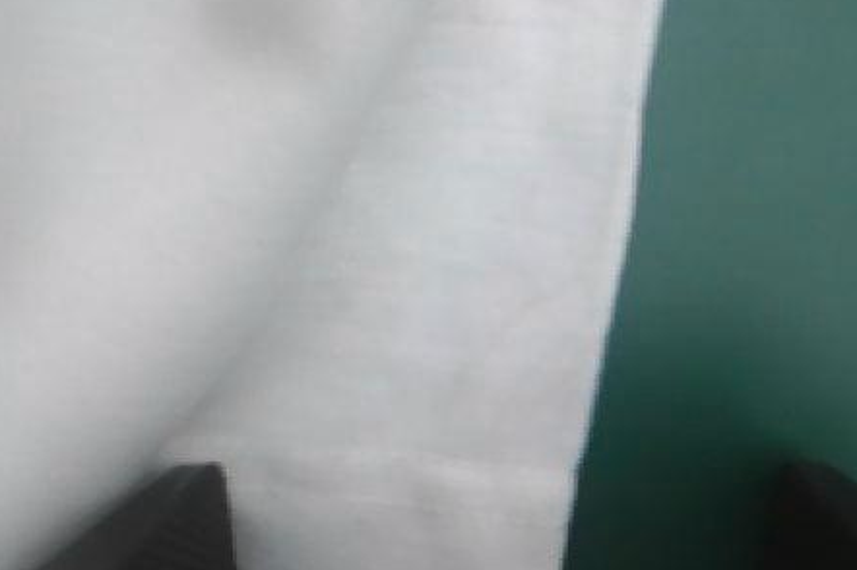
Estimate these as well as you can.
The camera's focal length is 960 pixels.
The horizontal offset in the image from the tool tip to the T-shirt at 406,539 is 0.5 in left.
